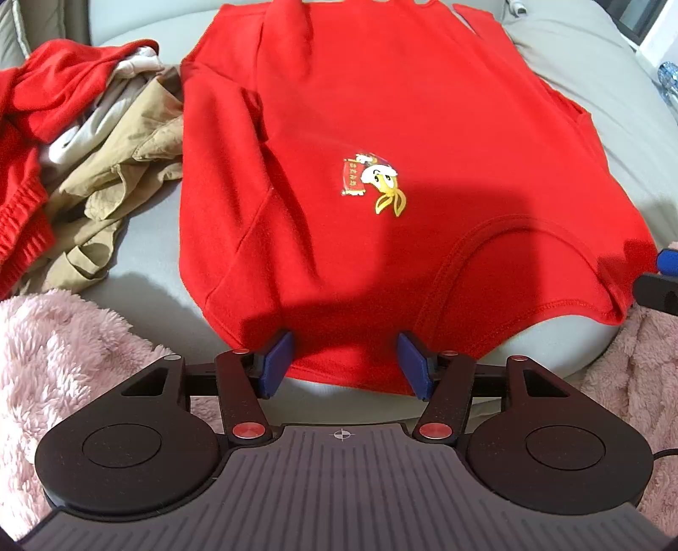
<question>Estimate the camera's range to the surface at x=207, y=335. Use centimetres.</question>
<answer>15.3</answer>
<question>quick q: the surface at x=238, y=427 farther from cam than the surface at x=357, y=29? Answer yes or no.</question>
<answer>No.</answer>
<question>Identify whichever of the surface at x=156, y=436 and the surface at x=469, y=260 lies farther from the camera.</question>
<answer>surface at x=469, y=260</answer>
<question>Say whether the surface at x=385, y=179 is located less than 10 cm from the camera that shot this. Answer yes or no.</question>
<answer>No.</answer>
<question>Compute the depth of the surface at x=98, y=120 in camera coordinates. Use centimetres.</question>
<answer>15.1</answer>
